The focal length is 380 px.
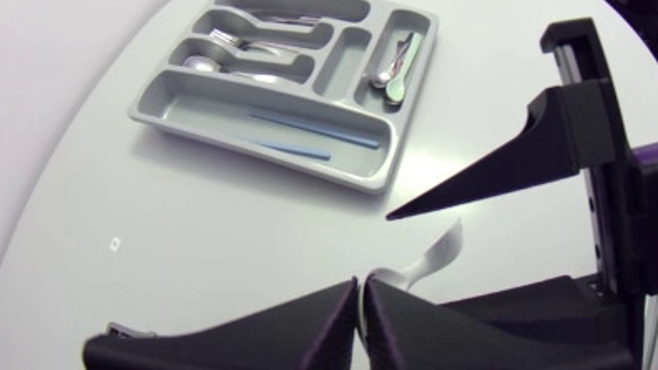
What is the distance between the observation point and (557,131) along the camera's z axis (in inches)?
4.13

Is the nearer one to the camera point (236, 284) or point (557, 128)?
point (557, 128)

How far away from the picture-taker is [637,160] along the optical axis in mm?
98

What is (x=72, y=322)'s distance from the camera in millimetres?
402

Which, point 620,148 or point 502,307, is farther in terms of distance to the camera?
point 502,307

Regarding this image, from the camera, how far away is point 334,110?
42.5 cm

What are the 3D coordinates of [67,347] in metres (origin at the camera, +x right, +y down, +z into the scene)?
(-0.363, 0.216, 0.387)

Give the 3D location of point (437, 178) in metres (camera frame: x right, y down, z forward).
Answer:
(0.121, -0.008, 0.406)

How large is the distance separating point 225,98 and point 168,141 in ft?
0.330

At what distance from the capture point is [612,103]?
10.4 cm

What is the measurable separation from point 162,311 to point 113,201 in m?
0.180

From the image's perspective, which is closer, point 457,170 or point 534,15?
point 457,170

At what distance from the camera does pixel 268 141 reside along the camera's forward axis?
1.514 ft

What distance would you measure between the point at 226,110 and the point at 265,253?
212 mm

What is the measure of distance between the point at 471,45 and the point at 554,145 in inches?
17.32

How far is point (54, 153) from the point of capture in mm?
541

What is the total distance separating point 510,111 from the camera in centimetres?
42.7

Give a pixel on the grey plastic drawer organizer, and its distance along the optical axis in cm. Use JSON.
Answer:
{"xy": [258, 148], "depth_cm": 40.3}
